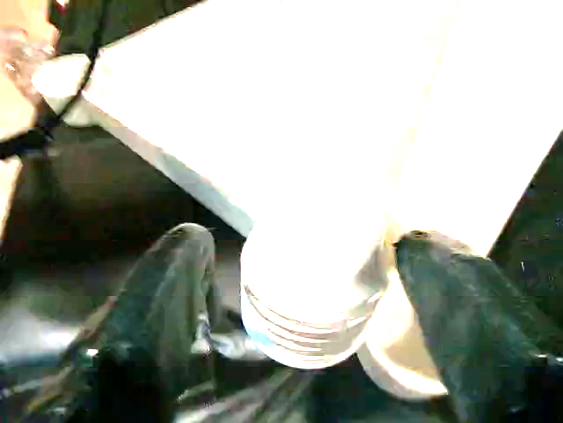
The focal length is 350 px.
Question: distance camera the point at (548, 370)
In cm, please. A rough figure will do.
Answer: about 5cm

